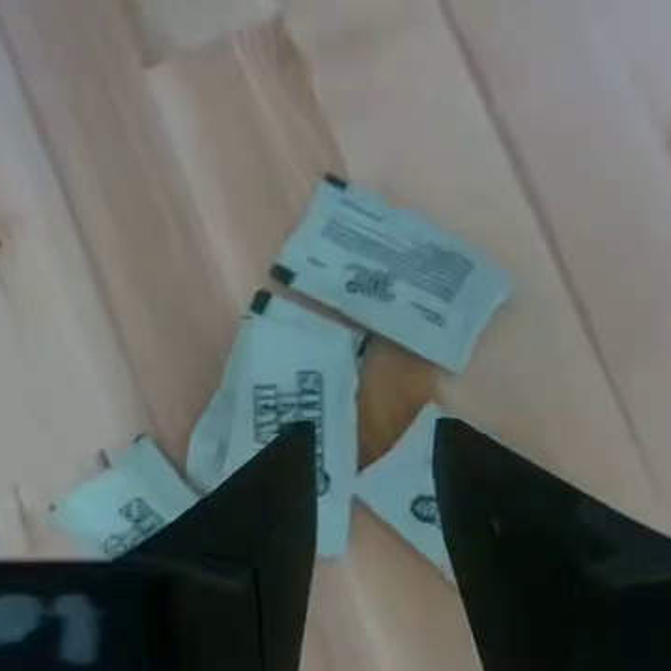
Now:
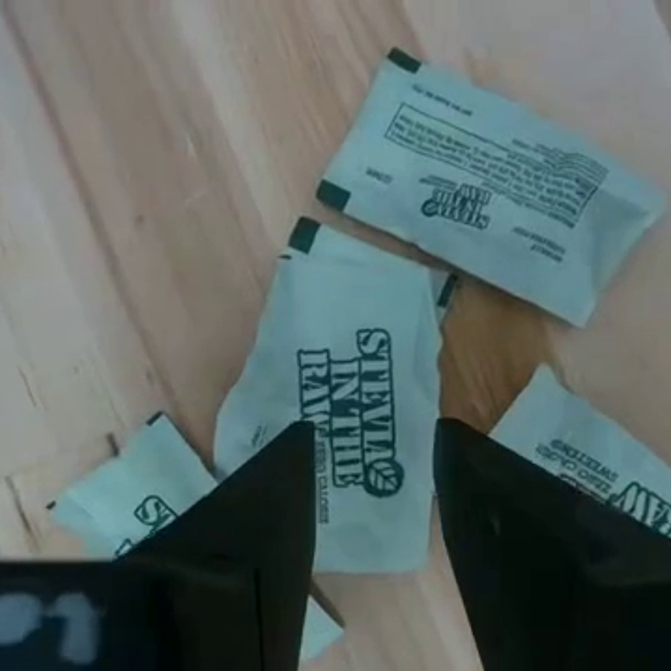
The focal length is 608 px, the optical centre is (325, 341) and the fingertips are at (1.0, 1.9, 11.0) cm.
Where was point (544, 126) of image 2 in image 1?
[431, 230]
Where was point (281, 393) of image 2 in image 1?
[240, 418]
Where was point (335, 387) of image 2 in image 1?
[281, 414]
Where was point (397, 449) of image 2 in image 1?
[325, 460]
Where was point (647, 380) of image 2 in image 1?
[504, 412]
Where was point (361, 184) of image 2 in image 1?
[303, 267]
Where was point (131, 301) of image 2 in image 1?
[126, 349]
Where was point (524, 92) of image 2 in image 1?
[418, 205]
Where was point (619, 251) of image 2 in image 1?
[482, 319]
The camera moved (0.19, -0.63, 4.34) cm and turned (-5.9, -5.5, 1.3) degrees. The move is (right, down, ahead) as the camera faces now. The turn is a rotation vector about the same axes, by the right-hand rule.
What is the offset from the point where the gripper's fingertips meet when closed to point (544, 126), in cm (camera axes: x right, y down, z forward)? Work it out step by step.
Same point in image 1: (431, 230)
Lens distortion: small
Without the rotation = (431, 230) rotated by (5.9, 5.5, -1.3) degrees = (492, 157)
Disparity in x = 492 - 544 = -52 px
Pixels from centre = 492 - 325 = 167 px
Depth = (focal length * move right - pixels from centre * move ahead) / disparity = (608 * 0.19 - 167 * 4.34) / (-52) = (115.52 - 724.78) / (-52) = -609.26 / (-52) = 11.7 cm
Right of the camera = (x - centre x) * depth / focal length = (544 - 325) * 11.7 / 608 = 4.2 cm
Down from the camera = (y - centre y) * depth / focal length = (126 - 341) * 11.7 / 608 = -4.1 cm
Offset = (right, down, depth) - fingertips = (4.2, -4.1, 11.7) - (1.0, 1.9, 11.0) = (3.2, -6.0, 0.7) cm
If I closed now, would that point be between the fingertips? no
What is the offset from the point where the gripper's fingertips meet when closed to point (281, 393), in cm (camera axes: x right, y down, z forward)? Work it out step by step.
Same point in image 1: (240, 418)
Lens distortion: small
Without the rotation = (240, 418) rotated by (5.9, 5.5, -1.3) degrees = (300, 356)
Disparity in y = 356 - 393 = -37 px
Pixels from centre = 356 - 341 = 15 px
Depth = (focal length * move down - pixels from centre * move ahead) / disparity = (608 * (-0.63) - 15 * 4.34) / (-37) = (-383.04 - 65.1) / (-37) = -448.14 / (-37) = 12.1 cm
Right of the camera = (x - centre x) * depth / focal length = (281 - 325) * 12.1 / 608 = -0.9 cm
Down from the camera = (y - centre y) * depth / focal length = (393 - 341) * 12.1 / 608 = 1.0 cm
Offset = (right, down, depth) - fingertips = (-0.9, 1.0, 12.1) - (1.0, 1.9, 11.0) = (-1.9, -0.9, 1.1) cm
If I closed now, would that point be between the fingertips? maybe
